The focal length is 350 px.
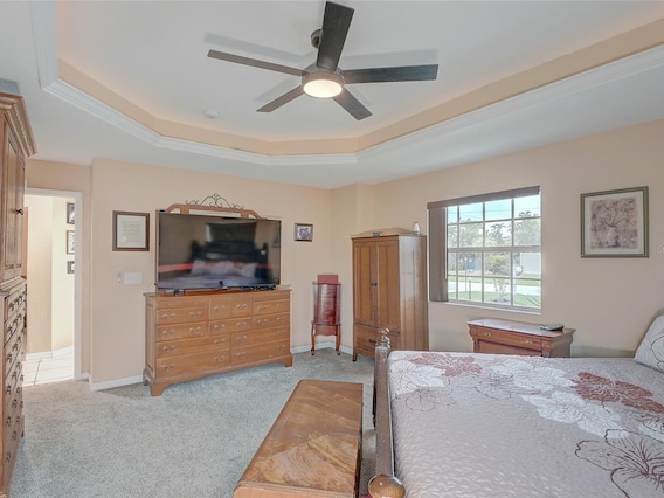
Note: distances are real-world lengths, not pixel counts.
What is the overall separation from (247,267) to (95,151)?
2.01 metres

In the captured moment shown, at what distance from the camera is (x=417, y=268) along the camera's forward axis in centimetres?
448

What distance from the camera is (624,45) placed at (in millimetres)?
2177

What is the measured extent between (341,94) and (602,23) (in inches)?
61.5

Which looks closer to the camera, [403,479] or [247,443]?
[403,479]

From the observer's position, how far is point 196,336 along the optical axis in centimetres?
382

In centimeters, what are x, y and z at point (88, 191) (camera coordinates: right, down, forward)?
(-281, -67, 402)

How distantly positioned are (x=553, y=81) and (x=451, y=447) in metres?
2.45

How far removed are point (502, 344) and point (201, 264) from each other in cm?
331

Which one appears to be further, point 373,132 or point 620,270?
point 373,132

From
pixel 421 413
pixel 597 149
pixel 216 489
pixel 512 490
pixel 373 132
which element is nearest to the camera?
pixel 512 490

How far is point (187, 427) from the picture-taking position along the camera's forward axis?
2932mm

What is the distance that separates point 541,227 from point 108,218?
4.51 m

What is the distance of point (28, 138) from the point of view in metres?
2.62

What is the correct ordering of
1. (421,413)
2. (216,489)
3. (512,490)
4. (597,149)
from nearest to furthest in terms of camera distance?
(512,490)
(421,413)
(216,489)
(597,149)

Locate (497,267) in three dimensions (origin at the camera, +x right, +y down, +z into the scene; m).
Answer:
(1.85, 0.20, 4.01)

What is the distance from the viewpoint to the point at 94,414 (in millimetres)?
3141

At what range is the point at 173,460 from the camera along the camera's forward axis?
247 cm

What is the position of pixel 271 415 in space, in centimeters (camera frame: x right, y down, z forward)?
(-54, 149, 316)

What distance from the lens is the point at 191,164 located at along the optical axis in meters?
4.07

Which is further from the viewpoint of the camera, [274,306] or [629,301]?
[274,306]

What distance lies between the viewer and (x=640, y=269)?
2917 millimetres

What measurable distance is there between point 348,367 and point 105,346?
110 inches
